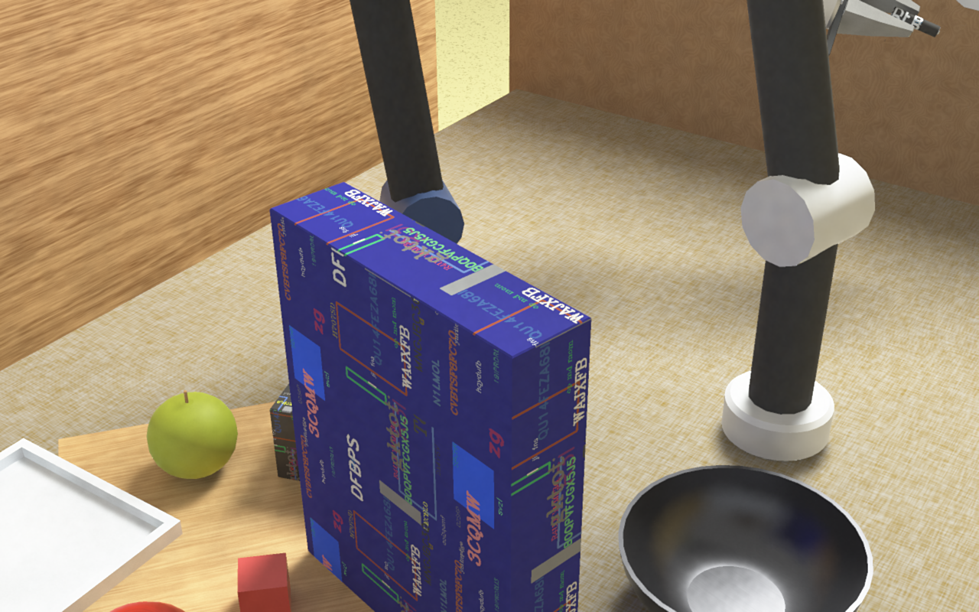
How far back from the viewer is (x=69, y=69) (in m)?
1.183

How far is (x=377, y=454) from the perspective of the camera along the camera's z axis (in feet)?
2.341

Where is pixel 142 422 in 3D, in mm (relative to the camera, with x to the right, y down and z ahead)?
(-281, 95, 977)

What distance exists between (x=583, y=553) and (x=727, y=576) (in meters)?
0.100

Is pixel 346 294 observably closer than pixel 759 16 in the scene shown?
Yes

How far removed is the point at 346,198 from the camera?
0.716 meters

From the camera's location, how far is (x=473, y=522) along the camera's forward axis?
65.6cm

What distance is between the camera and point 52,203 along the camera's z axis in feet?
3.983

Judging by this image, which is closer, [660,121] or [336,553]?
[336,553]

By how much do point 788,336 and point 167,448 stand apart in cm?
46.3

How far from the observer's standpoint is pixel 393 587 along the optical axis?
76.2cm

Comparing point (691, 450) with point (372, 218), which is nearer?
point (372, 218)

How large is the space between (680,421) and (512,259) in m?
0.298

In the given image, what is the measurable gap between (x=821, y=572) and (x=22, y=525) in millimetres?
562

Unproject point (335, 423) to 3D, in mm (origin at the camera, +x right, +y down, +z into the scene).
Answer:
(-95, 72, 741)

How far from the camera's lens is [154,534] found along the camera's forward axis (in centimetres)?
84.5

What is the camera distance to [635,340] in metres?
1.076
